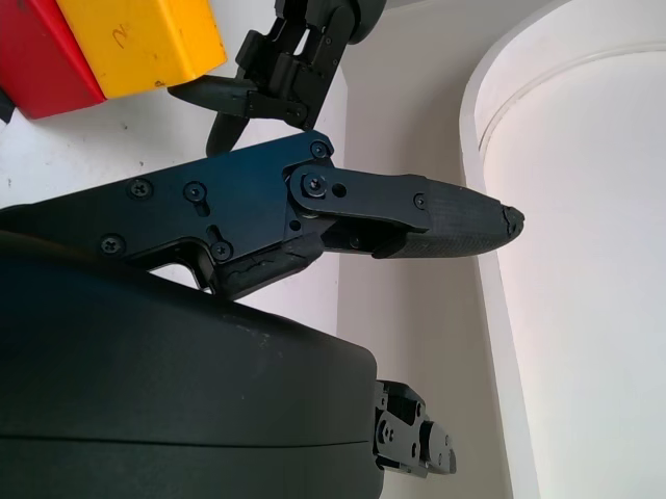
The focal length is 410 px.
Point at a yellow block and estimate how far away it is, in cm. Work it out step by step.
Position in the image: (142, 46)
Opposite edges: (81, 48), (223, 48)
Size in pixels = 223 - 81 = 142 px
Real size ≈ 6.2 cm
Depth = focal length × real size / size in pixels = 410 × 6.2 / 142 = 17.9 cm
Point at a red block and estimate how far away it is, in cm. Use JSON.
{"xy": [47, 78], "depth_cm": 18.8}
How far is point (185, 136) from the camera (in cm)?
34.1
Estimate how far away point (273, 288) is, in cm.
49.0
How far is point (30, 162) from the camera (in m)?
0.21
